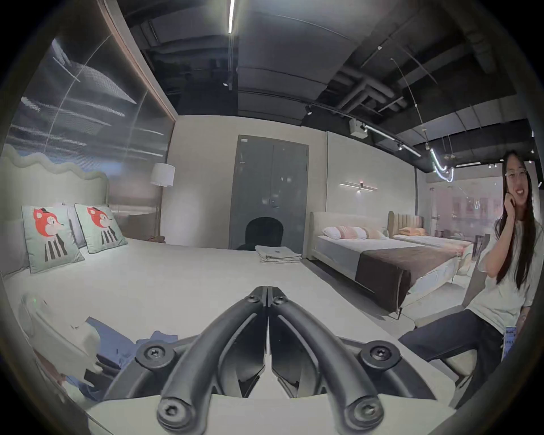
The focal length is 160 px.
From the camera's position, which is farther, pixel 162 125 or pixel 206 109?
pixel 206 109

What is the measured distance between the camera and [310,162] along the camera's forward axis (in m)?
3.125

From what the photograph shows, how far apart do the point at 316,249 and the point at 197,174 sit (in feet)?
8.494

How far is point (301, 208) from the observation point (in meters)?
3.130

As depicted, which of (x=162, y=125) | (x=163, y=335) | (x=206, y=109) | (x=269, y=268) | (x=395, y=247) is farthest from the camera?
(x=206, y=109)

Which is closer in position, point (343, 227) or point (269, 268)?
point (269, 268)

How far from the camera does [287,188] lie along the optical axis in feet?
10.037

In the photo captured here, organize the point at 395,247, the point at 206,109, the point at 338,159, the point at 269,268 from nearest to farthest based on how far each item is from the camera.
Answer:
the point at 269,268
the point at 395,247
the point at 206,109
the point at 338,159

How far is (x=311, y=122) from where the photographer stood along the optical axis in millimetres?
3144

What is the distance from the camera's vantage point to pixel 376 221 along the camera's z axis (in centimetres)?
329.4

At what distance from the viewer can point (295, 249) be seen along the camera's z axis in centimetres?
315.6

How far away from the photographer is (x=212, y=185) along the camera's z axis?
2773 millimetres

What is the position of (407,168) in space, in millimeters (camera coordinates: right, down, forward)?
(4198, -1552, 3690)

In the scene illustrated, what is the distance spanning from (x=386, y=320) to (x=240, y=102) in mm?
3691

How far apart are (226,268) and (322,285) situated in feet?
1.751

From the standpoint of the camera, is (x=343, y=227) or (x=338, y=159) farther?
(x=338, y=159)

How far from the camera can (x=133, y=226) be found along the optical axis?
1.731 metres

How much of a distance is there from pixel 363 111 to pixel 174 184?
483.5 cm

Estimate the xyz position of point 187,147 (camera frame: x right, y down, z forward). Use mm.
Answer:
(-1637, -1367, 2654)

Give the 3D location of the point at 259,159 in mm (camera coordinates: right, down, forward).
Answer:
(-241, -1130, 2932)

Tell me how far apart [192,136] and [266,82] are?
1.735 metres

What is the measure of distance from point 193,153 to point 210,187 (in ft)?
2.541

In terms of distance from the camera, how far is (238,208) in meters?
2.891
